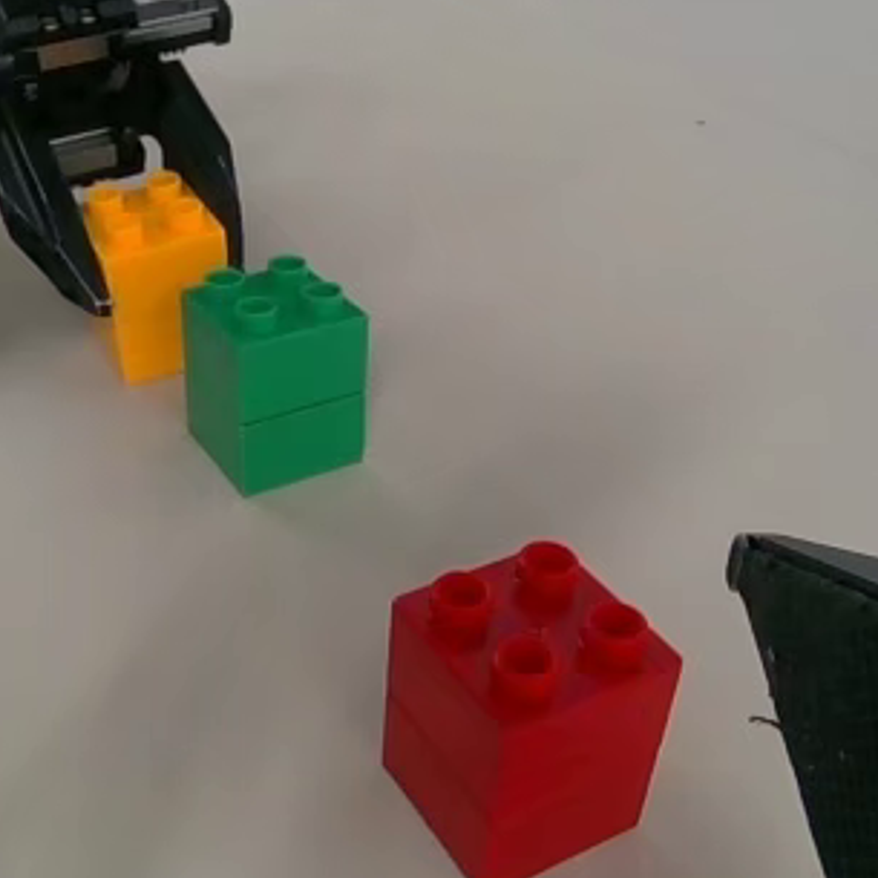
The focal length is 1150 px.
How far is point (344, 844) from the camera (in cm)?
19.2
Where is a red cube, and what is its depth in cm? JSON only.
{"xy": [528, 706], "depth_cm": 16.7}
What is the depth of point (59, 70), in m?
0.316
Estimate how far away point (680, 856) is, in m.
0.188
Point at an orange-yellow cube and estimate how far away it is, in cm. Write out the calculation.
Location: (156, 237)
Opposite edges: (110, 285), (226, 264)
Size in the image = √((226 − 110)² + (285 − 264)²) = 118 px
Real size ≈ 3.1 cm
Depth = focal length × real size ÷ size in the image = 1150 × 3.1 ÷ 118 = 30.2 cm
